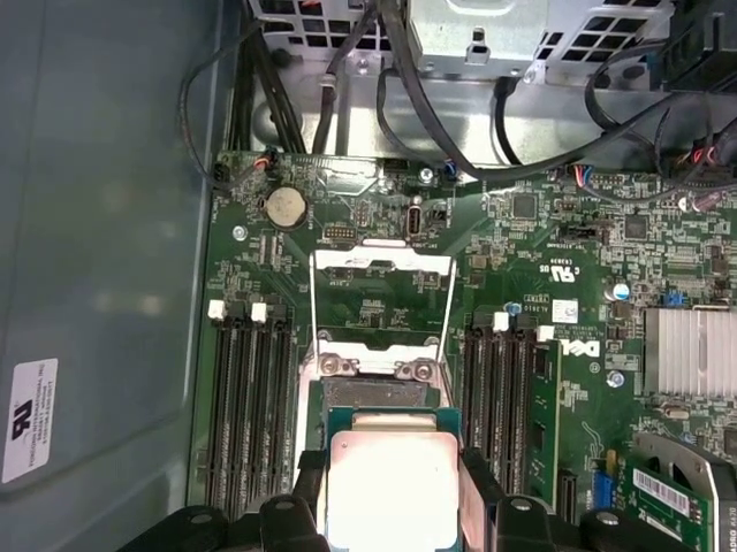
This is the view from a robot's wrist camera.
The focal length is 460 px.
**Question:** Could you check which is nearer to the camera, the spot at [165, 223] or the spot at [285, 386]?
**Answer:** spot at [165, 223]

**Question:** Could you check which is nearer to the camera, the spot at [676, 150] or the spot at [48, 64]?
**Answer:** spot at [48, 64]

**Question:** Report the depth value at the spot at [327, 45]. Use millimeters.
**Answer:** 248

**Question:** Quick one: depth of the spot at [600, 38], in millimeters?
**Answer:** 228

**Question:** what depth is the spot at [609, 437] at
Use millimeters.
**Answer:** 227

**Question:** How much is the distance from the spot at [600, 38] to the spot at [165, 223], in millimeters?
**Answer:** 228

